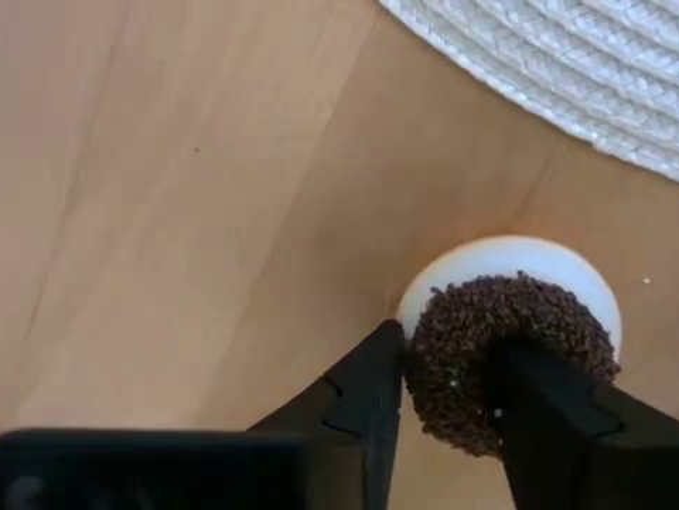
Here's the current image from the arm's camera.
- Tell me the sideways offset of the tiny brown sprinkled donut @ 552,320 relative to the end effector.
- right by 0.021m
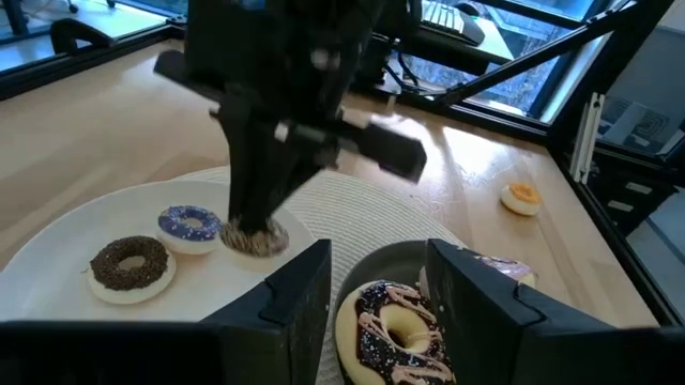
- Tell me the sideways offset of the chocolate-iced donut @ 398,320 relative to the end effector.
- right by 0.023m
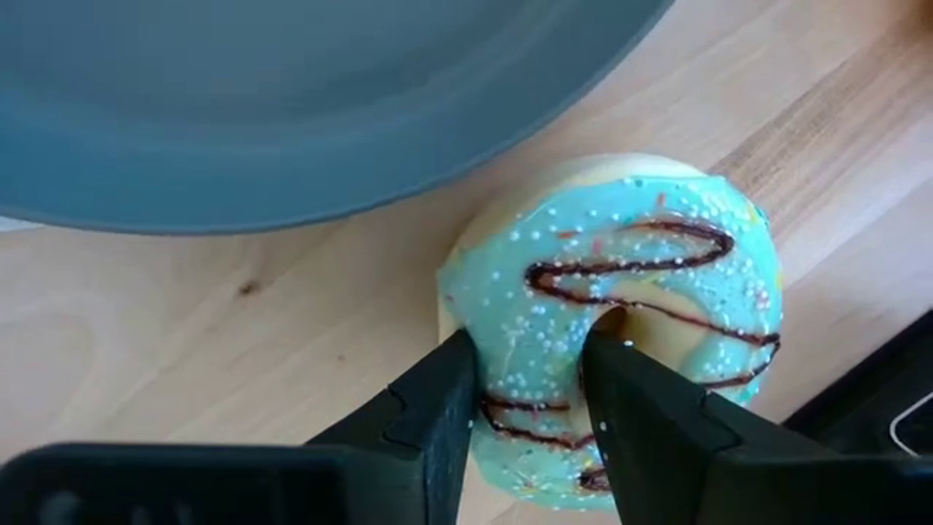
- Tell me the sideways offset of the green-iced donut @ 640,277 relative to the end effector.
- right by 0.020m
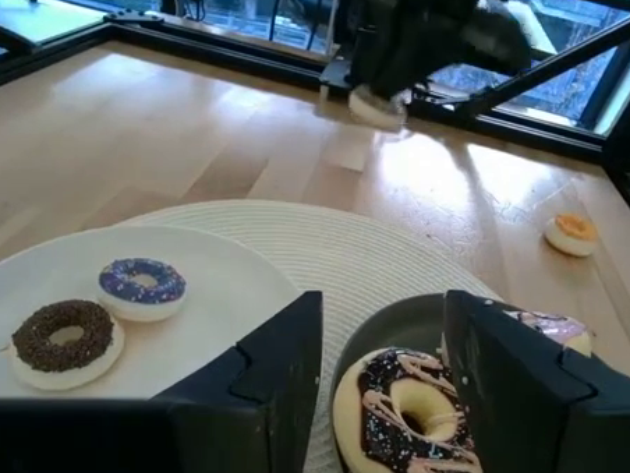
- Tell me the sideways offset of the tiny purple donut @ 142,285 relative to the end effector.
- left by 0.126m
